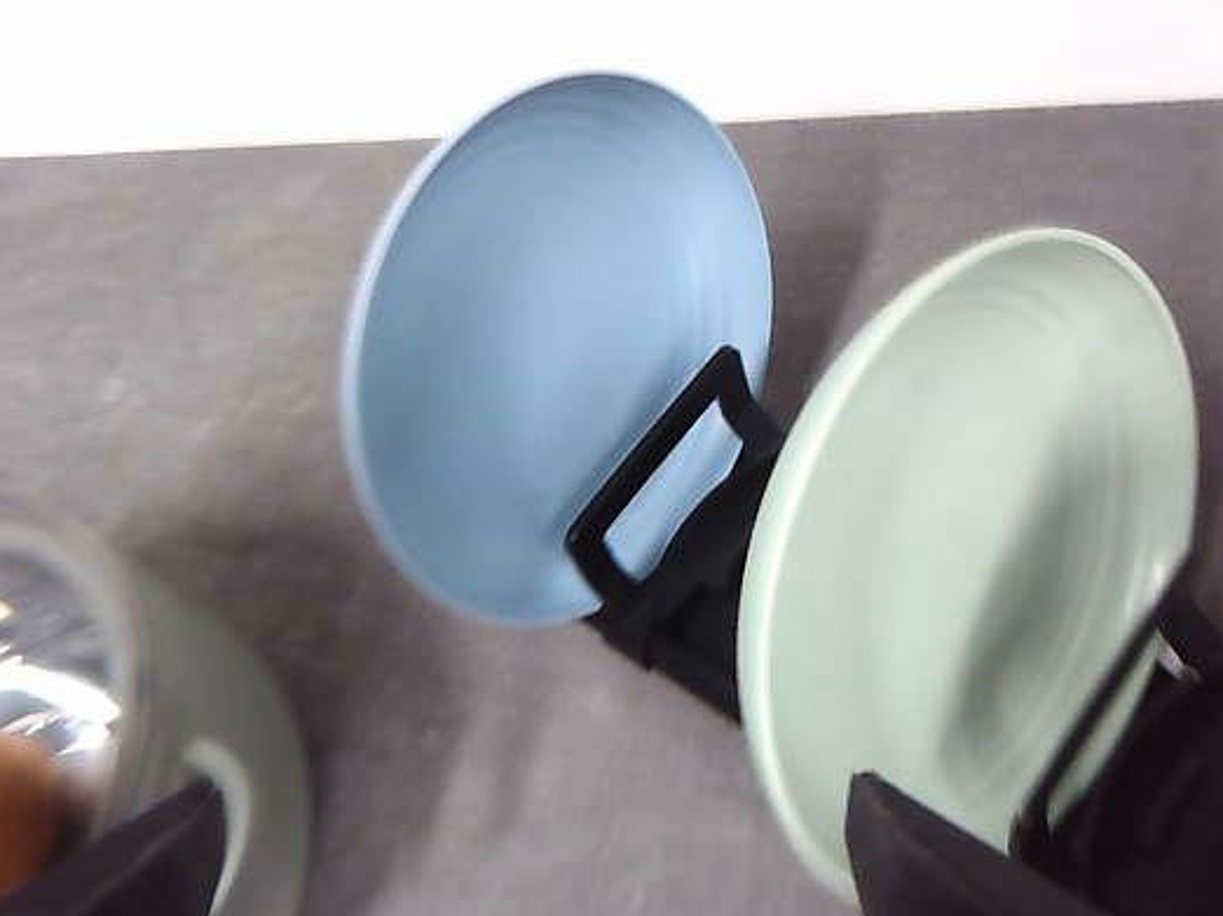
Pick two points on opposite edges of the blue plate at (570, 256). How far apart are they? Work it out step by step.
Physical size ≈ 19.5 cm
Opposite edges: (390, 547), (704, 118)
Apparent size = √((704 - 390)² + (547 - 118)²) = 532 px
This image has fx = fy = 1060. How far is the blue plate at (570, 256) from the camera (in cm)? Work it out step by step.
Distance from the camera = focal length · physical size / apparent size = 1060 · 19.5 / 532 = 38.9 cm
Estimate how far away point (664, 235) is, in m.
0.417
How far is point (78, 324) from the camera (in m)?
0.678
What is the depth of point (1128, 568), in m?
0.353
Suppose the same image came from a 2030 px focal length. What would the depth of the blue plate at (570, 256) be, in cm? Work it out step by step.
Distance from the camera = focal length · physical size / apparent size = 2030 · 19.5 / 532 = 74.4 cm
